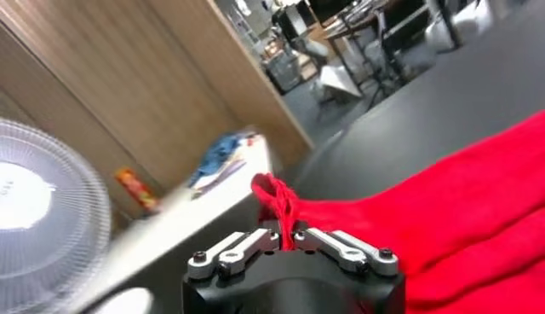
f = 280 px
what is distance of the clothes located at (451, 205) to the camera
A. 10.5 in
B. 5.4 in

A

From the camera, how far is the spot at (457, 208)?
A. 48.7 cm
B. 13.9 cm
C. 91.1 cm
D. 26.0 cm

D

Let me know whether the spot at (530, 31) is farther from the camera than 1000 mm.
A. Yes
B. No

B

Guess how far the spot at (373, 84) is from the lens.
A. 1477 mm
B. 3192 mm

B

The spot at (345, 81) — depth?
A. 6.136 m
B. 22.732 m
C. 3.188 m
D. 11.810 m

C

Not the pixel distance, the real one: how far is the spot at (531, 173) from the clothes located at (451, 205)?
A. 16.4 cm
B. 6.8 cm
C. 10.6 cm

B

